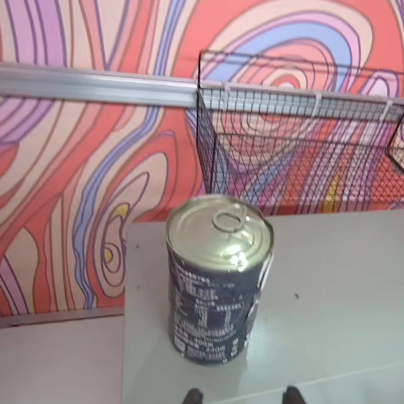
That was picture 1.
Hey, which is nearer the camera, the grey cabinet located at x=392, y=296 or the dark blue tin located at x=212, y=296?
The dark blue tin.
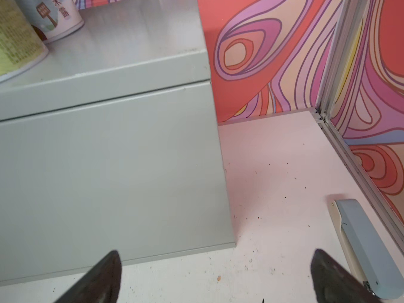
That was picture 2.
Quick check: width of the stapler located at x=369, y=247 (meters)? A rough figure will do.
Approximately 0.06 meters.
